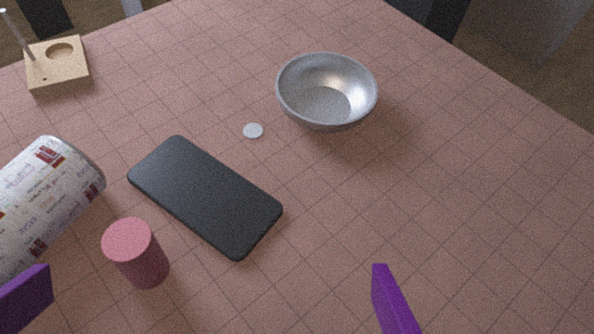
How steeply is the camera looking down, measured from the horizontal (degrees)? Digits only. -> 56
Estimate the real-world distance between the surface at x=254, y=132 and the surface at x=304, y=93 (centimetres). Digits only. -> 8
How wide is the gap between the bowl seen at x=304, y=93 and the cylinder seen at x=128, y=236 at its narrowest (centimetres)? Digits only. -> 17
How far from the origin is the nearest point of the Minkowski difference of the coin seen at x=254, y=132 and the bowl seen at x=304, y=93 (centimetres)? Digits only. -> 3
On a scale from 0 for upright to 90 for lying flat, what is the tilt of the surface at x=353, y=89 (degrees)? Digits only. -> 52
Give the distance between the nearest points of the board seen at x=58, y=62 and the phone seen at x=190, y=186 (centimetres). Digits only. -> 12
